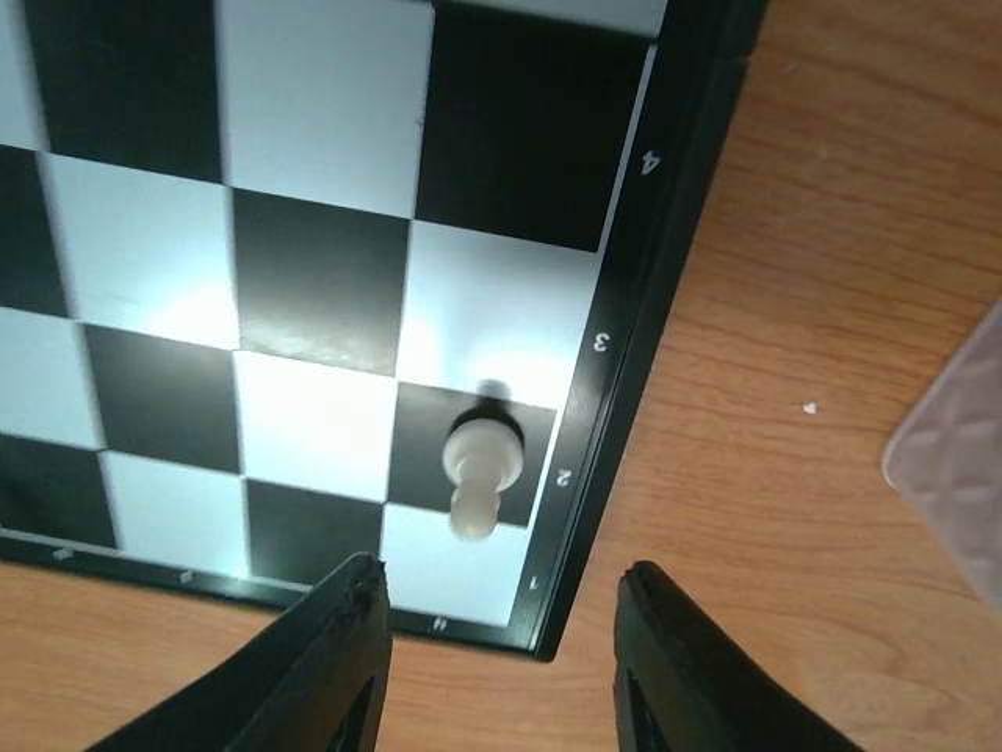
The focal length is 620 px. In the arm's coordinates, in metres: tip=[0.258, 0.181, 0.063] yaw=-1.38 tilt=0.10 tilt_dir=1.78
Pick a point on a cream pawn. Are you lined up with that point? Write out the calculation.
Cream pawn: pixel (481, 464)
Spot straight below the gripper: (523, 476)
Offset right in the image ≈ -0.007 m
Offset up in the image ≈ 0.004 m
Image right, in the arm's axes = (cos(yaw), sin(yaw)) = (cos(-1.38), sin(-1.38)) = (0.190, -0.982)
Image up, in the arm's axes = (-sin(yaw), cos(yaw)) = (0.982, 0.190)
Move = offset right · image right + offset up · image up = -0.007 · (0.190, -0.982) + 0.004 · (0.982, 0.190) = (0.003, 0.008) m
Goal = tip + move = (0.258, 0.181) + (0.003, 0.008) = (0.261, 0.189) m
Length of the move = √(0.003² + 0.008²) = 0.009 m
Lined up (within 0.02 m)? 0.009 < 0.02, so yes
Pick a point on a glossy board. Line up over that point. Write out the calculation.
Glossy board: pixel (315, 141)
Spot straight below the gripper: (523, 476)
Offset right in the image ≈ -0.034 m
Offset up in the image ≈ 0.062 m
Image right, in the arm's axes = (cos(yaw), sin(yaw)) = (cos(-1.38), sin(-1.38)) = (0.190, -0.982)
Image up, in the arm's axes = (-sin(yaw), cos(yaw)) = (0.982, 0.190)
Move = offset right · image right + offset up · image up = -0.034 · (0.190, -0.982) + 0.062 · (0.982, 0.190) = (0.054, 0.045) m
Goal = tip + move = (0.258, 0.181) + (0.054, 0.045) = (0.312, 0.226) m
Length of the move = √(0.054² + 0.045²) = 0.070 m
Lined up already (within 0.02 m)? 0.070 ≥ 0.02, so no
